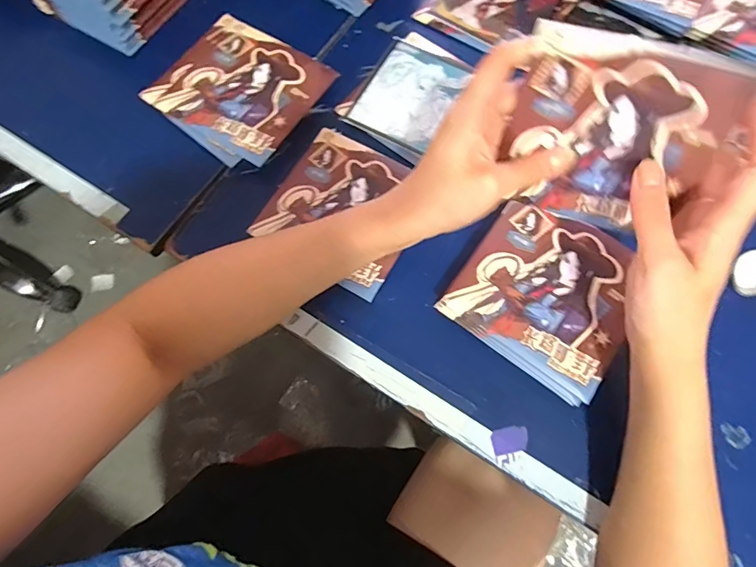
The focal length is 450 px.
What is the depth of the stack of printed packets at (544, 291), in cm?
34.3
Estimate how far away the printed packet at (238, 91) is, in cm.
41.0
